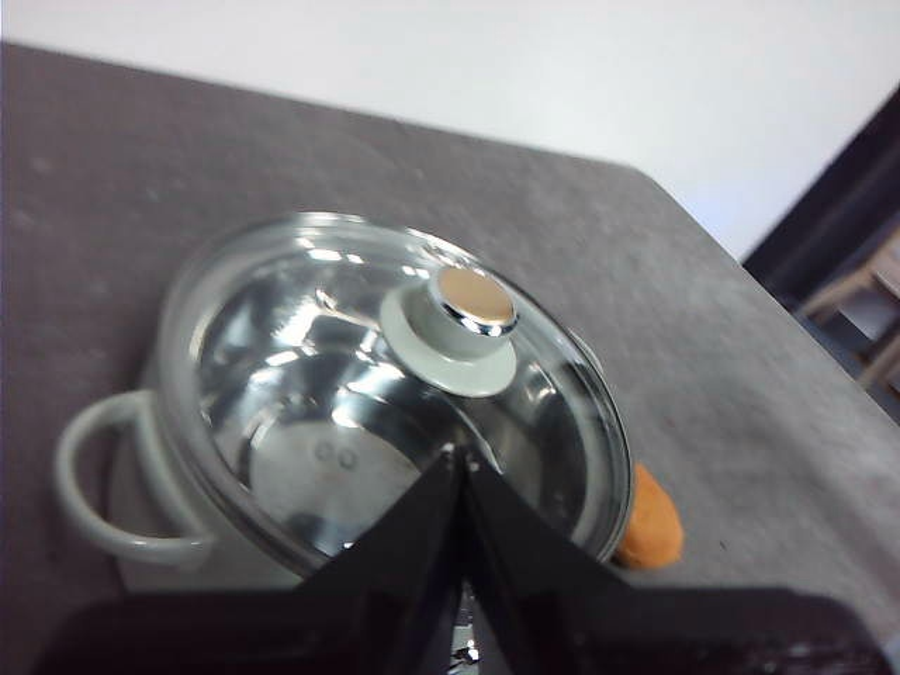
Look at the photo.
Q: if the hand moves 0.4 m straight ahead, does it still fall short of the lid located at 311,353
Yes or no?
A: no
Q: Is the potato located at 650,522 inside 0.6 m of the manipulator's finger tips? Yes or no?
A: yes
Q: hmm, the lid located at 311,353... left of my hand or right?
A: left
